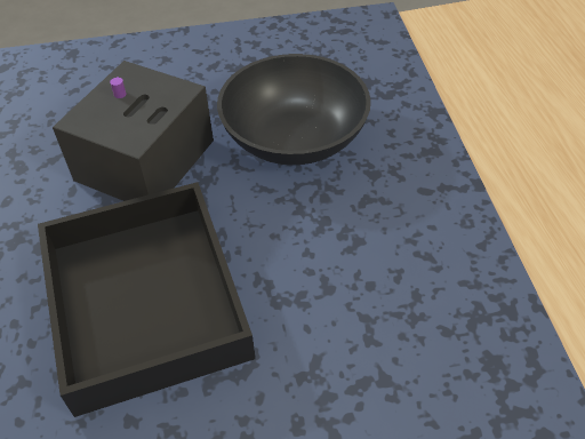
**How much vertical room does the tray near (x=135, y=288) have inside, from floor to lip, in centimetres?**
2 cm

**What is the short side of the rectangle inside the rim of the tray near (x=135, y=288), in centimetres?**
9 cm

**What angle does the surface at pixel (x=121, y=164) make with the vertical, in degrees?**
0°

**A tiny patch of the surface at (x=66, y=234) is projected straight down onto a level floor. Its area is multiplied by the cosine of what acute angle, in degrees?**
90°

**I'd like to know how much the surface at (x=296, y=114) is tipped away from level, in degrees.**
0°

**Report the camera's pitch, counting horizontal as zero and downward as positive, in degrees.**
50°

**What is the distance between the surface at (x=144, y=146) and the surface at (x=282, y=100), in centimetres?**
13 cm

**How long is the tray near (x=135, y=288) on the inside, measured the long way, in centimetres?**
11 cm

